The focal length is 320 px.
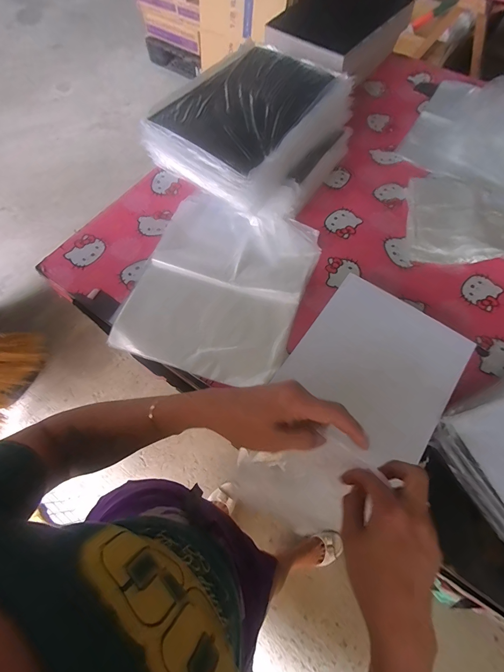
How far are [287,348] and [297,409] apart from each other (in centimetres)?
31.8

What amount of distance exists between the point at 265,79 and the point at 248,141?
215mm

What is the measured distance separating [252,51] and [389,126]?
0.426m

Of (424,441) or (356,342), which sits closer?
(424,441)

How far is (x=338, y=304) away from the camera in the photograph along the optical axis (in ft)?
1.994

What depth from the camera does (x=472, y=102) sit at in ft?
3.066

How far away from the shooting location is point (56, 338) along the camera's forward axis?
61.50 inches

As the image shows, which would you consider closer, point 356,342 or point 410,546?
point 410,546

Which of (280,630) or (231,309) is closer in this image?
(231,309)

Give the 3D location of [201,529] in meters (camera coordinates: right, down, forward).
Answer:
(-0.072, 0.275, 0.454)

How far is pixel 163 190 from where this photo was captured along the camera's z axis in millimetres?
807

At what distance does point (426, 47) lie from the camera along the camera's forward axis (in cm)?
195.2

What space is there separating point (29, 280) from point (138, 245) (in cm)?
145.0

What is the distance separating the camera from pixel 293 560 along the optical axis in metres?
1.085

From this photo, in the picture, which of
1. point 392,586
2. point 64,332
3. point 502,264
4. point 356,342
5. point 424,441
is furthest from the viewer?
point 64,332

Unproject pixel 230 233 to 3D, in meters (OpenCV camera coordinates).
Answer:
(-0.048, -0.229, 0.710)

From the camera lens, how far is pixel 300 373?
1.820ft

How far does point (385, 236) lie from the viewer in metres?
0.728

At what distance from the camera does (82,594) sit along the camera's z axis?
0.690 ft

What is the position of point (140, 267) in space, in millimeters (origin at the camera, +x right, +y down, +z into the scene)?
(-240, -146, 686)

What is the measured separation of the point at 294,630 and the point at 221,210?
54.97 inches

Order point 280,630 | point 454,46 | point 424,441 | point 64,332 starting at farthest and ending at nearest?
point 454,46
point 64,332
point 280,630
point 424,441

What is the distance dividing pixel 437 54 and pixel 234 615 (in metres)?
2.927
